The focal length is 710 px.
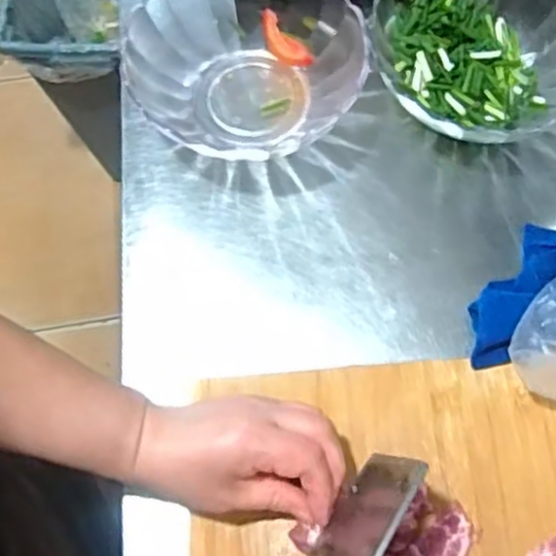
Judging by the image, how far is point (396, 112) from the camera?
0.624 m

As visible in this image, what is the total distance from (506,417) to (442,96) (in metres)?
0.279

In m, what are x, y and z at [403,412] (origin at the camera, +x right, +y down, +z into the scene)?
(0.089, 0.092, 0.500)

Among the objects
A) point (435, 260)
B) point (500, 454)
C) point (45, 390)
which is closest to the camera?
point (45, 390)

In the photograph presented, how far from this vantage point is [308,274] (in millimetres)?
566

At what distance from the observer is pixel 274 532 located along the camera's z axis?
1.567 feet

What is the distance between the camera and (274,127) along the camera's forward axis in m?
0.615

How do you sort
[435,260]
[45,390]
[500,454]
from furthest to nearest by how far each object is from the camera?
[435,260] > [500,454] > [45,390]

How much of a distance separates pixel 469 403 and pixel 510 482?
56 millimetres

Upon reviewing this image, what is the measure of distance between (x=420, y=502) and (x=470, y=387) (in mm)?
86

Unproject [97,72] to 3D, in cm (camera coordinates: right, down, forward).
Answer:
(-27.2, -31.7, 109.7)

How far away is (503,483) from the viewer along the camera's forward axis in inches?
18.86

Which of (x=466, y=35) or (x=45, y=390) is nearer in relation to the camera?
(x=45, y=390)

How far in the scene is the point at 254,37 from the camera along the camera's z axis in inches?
25.53

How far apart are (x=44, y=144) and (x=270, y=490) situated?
136.1 centimetres

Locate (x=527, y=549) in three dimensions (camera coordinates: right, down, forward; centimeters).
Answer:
(16.1, 17.3, 46.3)

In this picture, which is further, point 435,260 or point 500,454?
point 435,260

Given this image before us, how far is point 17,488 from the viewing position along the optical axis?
464mm

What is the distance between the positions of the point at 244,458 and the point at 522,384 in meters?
0.207

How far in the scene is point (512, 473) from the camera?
480 millimetres

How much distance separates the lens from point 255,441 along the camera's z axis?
43.1 centimetres

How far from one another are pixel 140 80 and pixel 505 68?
0.321m
